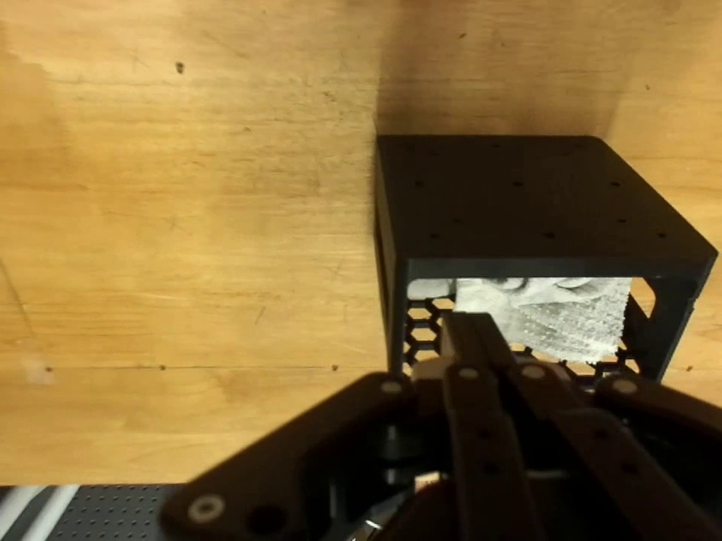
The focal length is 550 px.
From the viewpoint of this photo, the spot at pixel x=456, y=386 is 111 mm away.
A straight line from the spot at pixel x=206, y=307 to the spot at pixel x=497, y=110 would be 238 mm long.
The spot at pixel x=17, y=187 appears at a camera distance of 340 mm.
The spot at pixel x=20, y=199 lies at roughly 345 mm from the camera.
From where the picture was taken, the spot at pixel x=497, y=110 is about 322 mm away.
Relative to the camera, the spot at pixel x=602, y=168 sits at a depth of 292 mm.
